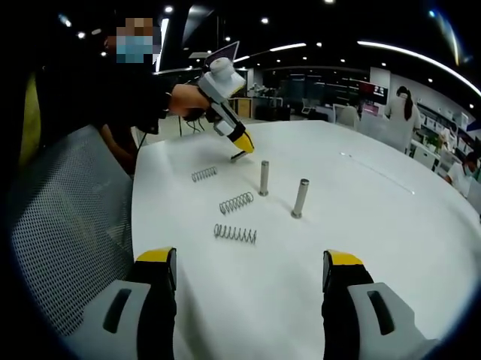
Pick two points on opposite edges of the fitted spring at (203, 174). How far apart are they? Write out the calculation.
Real size ≈ 5.6 cm
Edges: (192, 178), (217, 170)
Size in the image = √((217 − 192)² + (178 − 170)²) = 26 px
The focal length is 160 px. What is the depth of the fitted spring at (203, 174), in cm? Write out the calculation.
Depth = focal length × real size ÷ size in the image = 160 × 5.6 ÷ 26 = 34.5 cm
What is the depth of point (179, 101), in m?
0.253
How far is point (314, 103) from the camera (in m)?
4.180
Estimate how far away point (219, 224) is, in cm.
20.6
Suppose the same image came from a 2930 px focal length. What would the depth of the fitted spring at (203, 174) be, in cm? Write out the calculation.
Depth = focal length × real size ÷ size in the image = 2930 × 5.6 ÷ 26 = 631.1 cm
